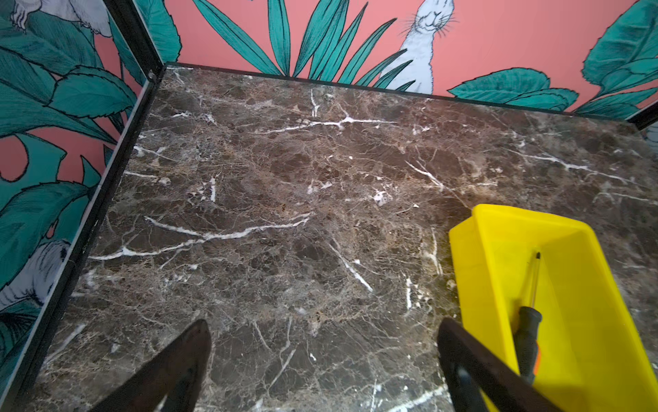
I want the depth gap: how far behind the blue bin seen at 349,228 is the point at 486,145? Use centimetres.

I can't spot any blue bin.

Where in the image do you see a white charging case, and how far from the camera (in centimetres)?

This image doesn't seem to have a white charging case in it.

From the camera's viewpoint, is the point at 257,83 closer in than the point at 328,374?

No

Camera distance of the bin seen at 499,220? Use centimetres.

About 32.7 cm

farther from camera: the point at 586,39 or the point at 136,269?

The point at 586,39

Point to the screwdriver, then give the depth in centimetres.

528,342, 28.7 cm

